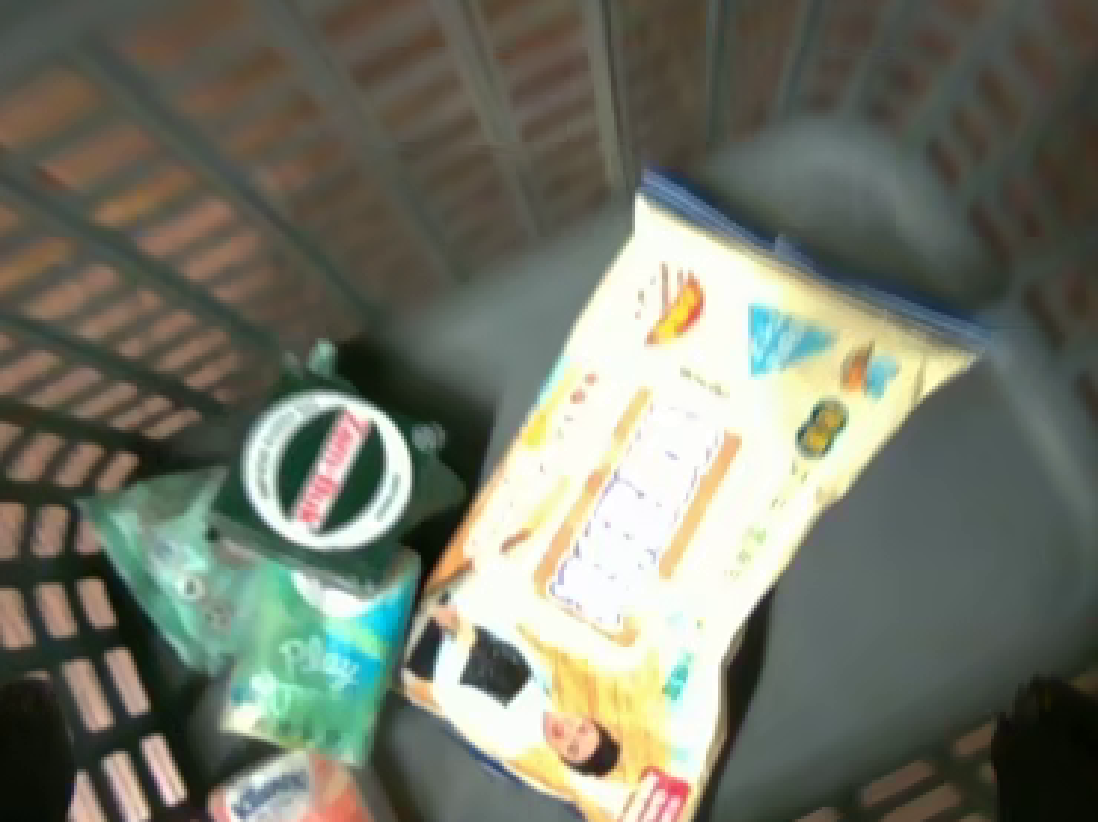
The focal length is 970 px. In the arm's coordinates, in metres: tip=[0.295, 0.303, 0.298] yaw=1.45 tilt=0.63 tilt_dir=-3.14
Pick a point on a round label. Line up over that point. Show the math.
Round label: pixel (327, 452)
Spot straight below the gripper: (581, 607)
Gap right in the picture ≈ -0.087 m
Gap up in the picture ≈ 0.054 m
Picture right, in the arm's axes = (cos(yaw), sin(yaw)) = (cos(1.45), sin(1.45)) = (0.121, 0.993)
Picture up, in the arm's axes = (-sin(yaw), cos(yaw)) = (-0.993, 0.121)
Move = gap right × picture right + gap up × picture up = -0.087 × (0.121, 0.993) + 0.054 × (-0.993, 0.121) = (-0.064, -0.080) m
Target = tip + move = (0.295, 0.303) + (-0.064, -0.080) = (0.231, 0.223) m
Length of the move = √((-0.064)² + (-0.080)²) = 0.102 m
Lined up before moving (within 0.02 m)? 0.102 ≥ 0.02, so no
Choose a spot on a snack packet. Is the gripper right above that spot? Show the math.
Snack packet: pixel (749, 366)
Spot straight below the gripper: (581, 607)
Gap right in the picture ≈ 0.060 m
Gap up in the picture ≈ 0.086 m
Picture right, in the arm's axes = (cos(yaw), sin(yaw)) = (cos(1.45), sin(1.45)) = (0.121, 0.993)
Picture up, in the arm's axes = (-sin(yaw), cos(yaw)) = (-0.993, 0.121)
Move = gap right × picture right + gap up × picture up = 0.060 × (0.121, 0.993) + 0.086 × (-0.993, 0.121) = (-0.078, 0.070) m
Target = tip + move = (0.295, 0.303) + (-0.078, 0.070) = (0.217, 0.373) m
Length of the move = √((-0.078)² + 0.070²) = 0.105 m
Lined up (within 0.02 m)? 0.105 ≥ 0.02, so no
